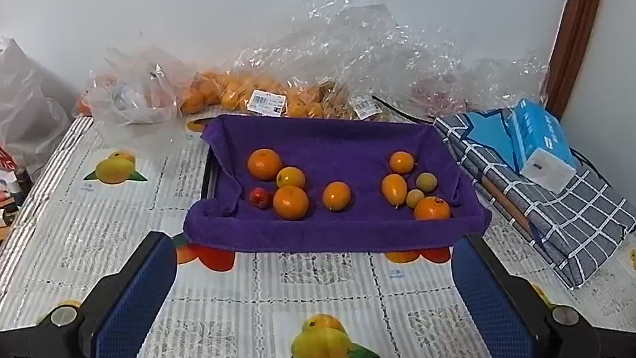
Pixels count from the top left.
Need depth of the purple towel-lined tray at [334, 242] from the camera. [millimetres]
391
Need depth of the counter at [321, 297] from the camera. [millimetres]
348
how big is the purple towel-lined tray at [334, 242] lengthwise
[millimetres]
329
